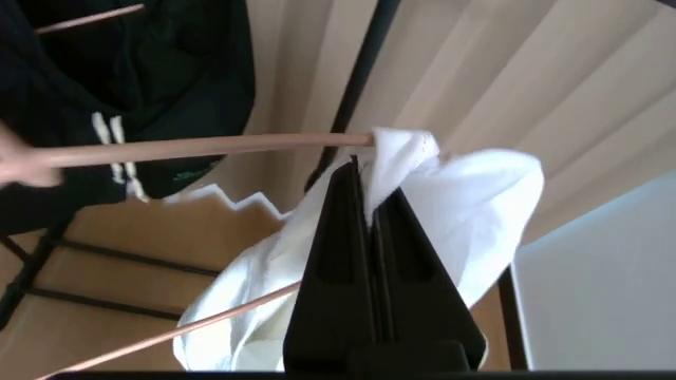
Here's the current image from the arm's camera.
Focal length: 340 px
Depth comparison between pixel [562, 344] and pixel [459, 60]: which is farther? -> pixel [562, 344]
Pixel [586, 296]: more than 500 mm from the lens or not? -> yes
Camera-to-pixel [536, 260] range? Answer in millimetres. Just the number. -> 1366
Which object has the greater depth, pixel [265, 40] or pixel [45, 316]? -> pixel [45, 316]
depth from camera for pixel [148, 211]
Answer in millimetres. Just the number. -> 1257
